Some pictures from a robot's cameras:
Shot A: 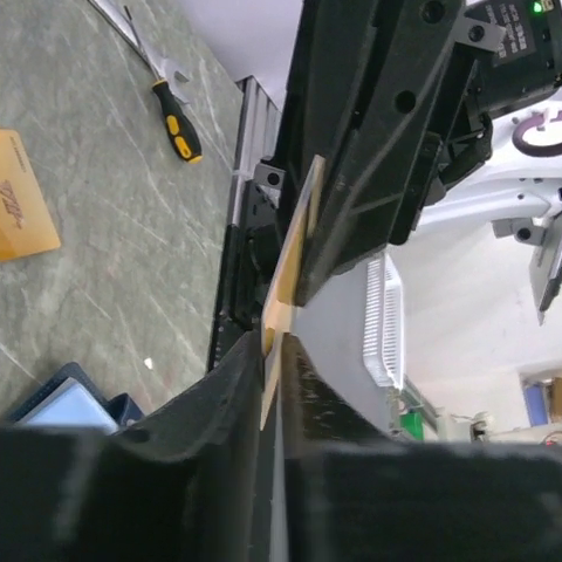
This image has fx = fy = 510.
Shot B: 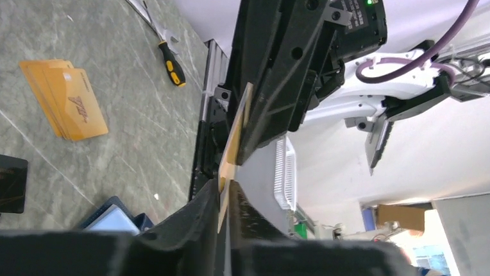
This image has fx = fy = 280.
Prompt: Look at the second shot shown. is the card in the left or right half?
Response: left

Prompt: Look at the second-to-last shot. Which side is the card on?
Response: left

